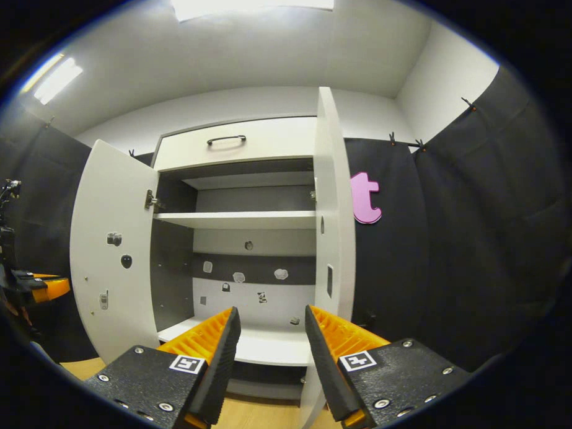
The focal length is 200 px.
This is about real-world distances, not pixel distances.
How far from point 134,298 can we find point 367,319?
1.186 ft

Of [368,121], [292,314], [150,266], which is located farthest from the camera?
[368,121]

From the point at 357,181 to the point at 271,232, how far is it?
0.212m

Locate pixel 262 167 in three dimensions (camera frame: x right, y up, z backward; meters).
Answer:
(-0.024, 0.055, -0.199)

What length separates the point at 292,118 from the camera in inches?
8.13

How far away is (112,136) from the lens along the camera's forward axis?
3.172ft

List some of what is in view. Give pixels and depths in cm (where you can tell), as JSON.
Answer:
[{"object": "black handle", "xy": [225, 137], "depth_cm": 19.1}, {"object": "wooden floor", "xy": [243, 420]}]

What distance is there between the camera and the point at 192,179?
22.9 cm

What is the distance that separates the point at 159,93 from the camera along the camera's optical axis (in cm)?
97.4

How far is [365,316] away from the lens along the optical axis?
0.298 metres

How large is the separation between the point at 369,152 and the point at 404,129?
654mm

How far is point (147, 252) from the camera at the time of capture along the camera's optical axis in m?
0.162

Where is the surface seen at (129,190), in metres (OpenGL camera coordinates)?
(-0.143, 0.027, -0.140)

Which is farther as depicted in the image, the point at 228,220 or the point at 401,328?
the point at 401,328

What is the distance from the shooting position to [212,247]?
26.4 cm

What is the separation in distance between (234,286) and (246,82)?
1.322 m

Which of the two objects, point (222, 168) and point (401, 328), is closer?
point (222, 168)

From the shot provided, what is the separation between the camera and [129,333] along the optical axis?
4.44 inches
